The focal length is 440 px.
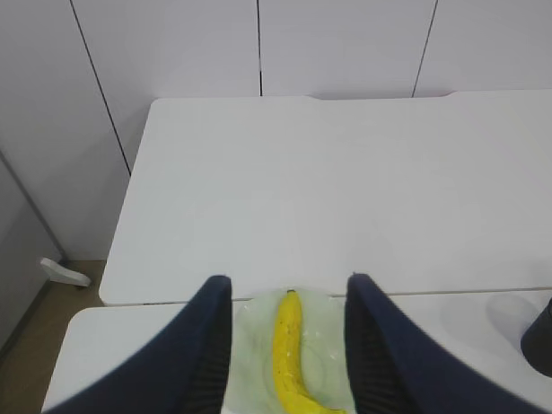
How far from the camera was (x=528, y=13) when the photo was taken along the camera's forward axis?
38.83 inches

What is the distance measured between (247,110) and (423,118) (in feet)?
1.423

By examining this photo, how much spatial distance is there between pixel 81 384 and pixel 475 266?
0.661 m

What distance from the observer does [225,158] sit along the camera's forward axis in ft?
3.203

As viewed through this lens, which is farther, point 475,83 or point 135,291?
point 475,83

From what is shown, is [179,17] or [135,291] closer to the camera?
[135,291]

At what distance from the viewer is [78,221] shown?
151.6 cm

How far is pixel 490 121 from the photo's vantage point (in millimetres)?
1060

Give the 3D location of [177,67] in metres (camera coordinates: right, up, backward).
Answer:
(-0.240, 0.339, -1.068)

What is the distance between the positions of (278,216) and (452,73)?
0.617 metres

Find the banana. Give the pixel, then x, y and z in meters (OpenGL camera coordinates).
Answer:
[289,357], at (0.019, -0.214, -0.639)

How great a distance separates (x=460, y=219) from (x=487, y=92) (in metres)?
0.479

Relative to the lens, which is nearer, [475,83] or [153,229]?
[153,229]

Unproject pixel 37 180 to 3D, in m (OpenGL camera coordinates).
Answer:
(-0.727, 0.083, -1.363)

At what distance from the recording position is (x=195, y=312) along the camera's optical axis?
0.317ft

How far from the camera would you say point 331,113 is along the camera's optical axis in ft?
3.574

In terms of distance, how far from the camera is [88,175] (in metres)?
1.345

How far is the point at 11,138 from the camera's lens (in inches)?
48.74
